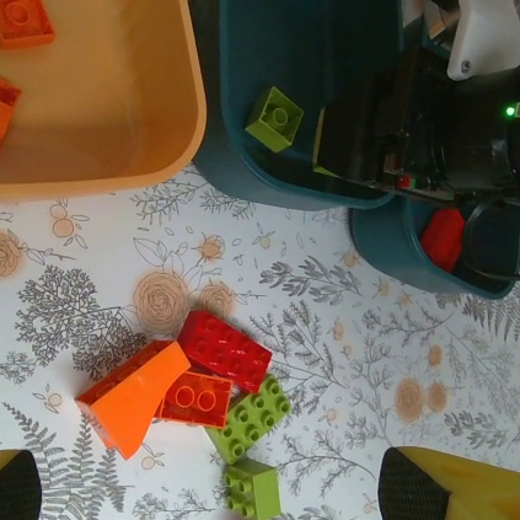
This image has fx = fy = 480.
Without any mirroring error, which side of the gripper does the red lego at (443, 237) show up on in the camera image, left or right? Answer in JSON. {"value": "right"}
If the red lego at (443, 237) were slid straight up to the top edge of the photo, would it still be in the left half? Answer in JSON. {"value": "no"}
